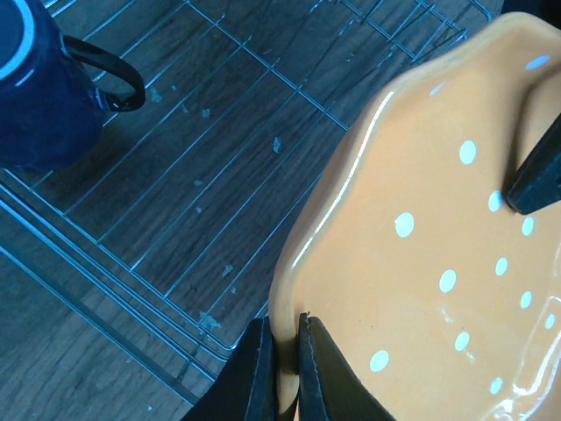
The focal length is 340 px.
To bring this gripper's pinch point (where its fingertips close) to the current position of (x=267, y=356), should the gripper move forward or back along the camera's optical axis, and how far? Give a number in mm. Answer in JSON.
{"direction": "back", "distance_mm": 22}

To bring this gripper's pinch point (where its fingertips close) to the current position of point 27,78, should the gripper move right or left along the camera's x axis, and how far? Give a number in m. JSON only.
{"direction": "left", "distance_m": 0.130}

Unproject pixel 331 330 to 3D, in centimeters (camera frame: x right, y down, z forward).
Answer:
(1.5, 3.6, 10.4)

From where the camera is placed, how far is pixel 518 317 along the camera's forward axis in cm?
15.3

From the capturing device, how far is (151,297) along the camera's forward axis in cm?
25.5

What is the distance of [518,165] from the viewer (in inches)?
5.26

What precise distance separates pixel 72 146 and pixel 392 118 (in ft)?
0.722

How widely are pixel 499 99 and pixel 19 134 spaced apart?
9.36 inches

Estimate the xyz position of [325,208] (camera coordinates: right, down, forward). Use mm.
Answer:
(10, -1, 82)

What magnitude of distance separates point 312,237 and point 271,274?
0.656 ft

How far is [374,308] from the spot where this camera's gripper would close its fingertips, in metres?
0.034

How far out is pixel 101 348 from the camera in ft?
0.792

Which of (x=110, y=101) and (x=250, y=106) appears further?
(x=250, y=106)

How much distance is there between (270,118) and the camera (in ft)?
1.010

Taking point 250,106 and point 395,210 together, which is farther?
point 250,106

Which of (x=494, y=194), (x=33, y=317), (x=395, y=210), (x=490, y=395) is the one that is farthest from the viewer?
(x=33, y=317)

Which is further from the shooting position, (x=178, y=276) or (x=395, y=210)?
(x=178, y=276)

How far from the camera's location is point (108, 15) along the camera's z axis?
303 mm

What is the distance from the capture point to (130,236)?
26.3 cm

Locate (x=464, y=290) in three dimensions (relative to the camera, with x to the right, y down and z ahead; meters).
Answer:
(0.070, 0.030, 0.132)

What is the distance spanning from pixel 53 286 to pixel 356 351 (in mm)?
232

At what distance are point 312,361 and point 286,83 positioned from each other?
0.962ft

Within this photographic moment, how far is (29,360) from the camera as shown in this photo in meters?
0.232

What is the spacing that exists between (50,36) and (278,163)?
0.176m

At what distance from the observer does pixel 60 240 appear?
253 millimetres

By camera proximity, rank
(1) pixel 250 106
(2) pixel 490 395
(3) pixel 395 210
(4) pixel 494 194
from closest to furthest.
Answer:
(3) pixel 395 210 → (4) pixel 494 194 → (2) pixel 490 395 → (1) pixel 250 106

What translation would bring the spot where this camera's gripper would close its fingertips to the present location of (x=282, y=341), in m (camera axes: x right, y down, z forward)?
(-0.001, -0.006, -0.017)
